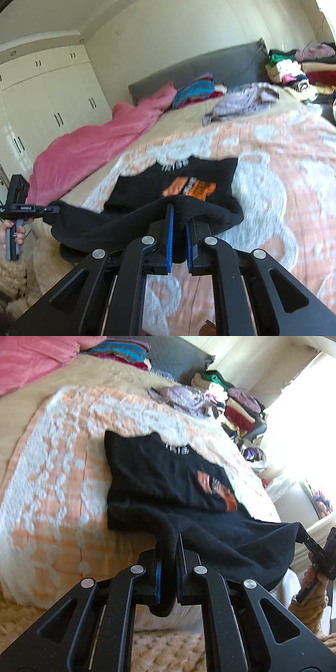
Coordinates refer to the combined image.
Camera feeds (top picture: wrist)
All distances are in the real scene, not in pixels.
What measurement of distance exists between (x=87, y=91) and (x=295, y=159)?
3197 millimetres

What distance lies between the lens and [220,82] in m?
1.78

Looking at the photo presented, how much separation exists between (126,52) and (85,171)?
2.42m

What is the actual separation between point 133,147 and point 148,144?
29.3cm

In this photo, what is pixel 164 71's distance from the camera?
2.07 meters

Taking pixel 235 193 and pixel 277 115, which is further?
pixel 277 115

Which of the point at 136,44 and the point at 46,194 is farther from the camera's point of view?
the point at 136,44

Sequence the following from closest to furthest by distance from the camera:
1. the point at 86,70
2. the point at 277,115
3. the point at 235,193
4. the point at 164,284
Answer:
the point at 164,284 < the point at 235,193 < the point at 277,115 < the point at 86,70

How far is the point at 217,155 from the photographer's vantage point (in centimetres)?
49.9

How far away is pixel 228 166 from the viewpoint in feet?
1.27

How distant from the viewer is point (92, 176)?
2.895ft

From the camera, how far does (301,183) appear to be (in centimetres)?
24.0

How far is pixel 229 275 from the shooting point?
0.05m

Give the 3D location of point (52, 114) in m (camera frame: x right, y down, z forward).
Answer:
(-1.842, -0.843, 1.897)

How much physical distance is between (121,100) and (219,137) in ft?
8.74

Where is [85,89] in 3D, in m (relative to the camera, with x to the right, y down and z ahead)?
(-1.578, -1.481, 2.434)

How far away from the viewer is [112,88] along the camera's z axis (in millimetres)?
2668
